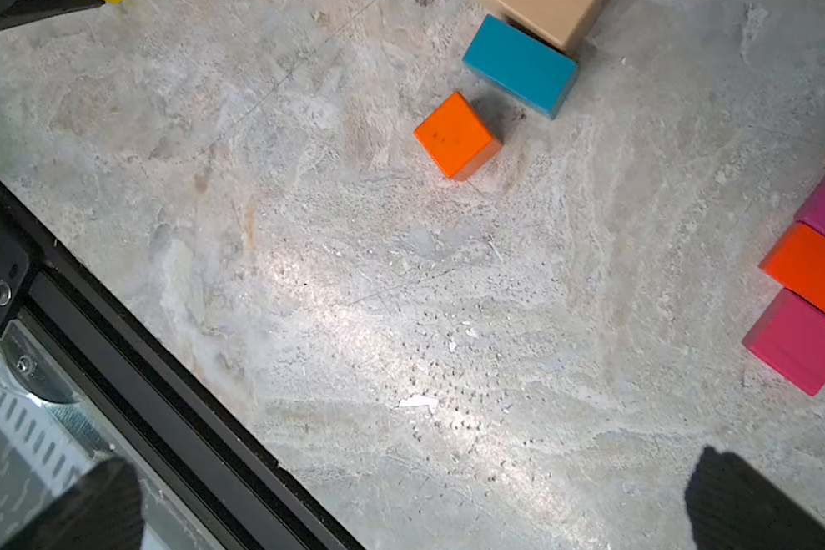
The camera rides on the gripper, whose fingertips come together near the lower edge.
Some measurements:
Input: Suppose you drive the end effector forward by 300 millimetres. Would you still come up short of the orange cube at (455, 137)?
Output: No
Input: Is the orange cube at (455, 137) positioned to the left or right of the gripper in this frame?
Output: Right
